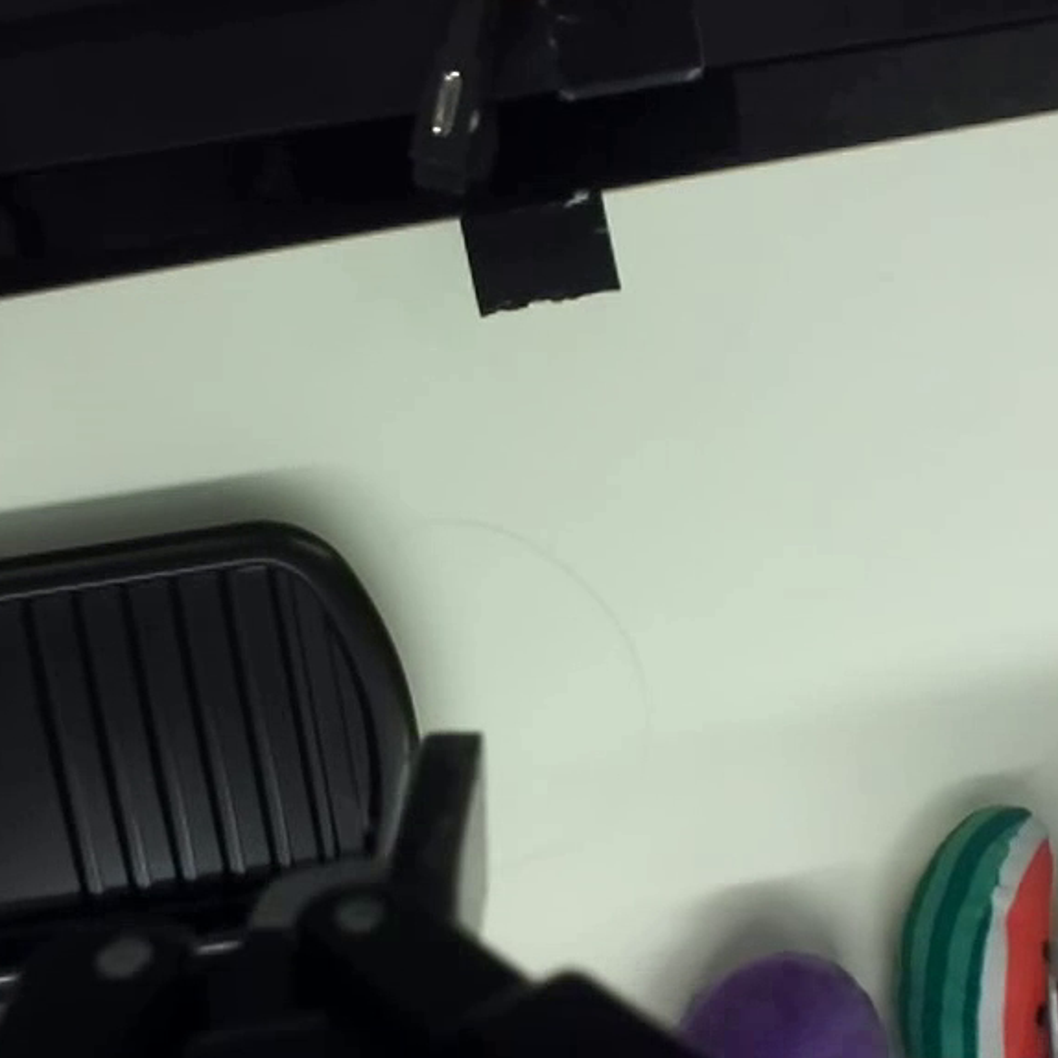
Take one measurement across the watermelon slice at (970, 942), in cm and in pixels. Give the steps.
Actual size ≈ 5.1 cm
Edge pixels: (898, 942), (1049, 944)
Apparent size = √((1049 - 898)² + (944 - 942)²) = 151 px
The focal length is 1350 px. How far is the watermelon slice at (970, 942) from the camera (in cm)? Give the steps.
Distance = focal length · actual size / apparent size = 1350 · 5.1 / 151 = 45.6 cm
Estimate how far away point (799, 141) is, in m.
0.47
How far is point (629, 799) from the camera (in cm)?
49.7
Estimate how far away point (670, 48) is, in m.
0.45
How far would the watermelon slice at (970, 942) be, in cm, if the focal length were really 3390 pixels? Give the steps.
Distance = focal length · actual size / apparent size = 3390 · 5.1 / 151 = 114.5 cm
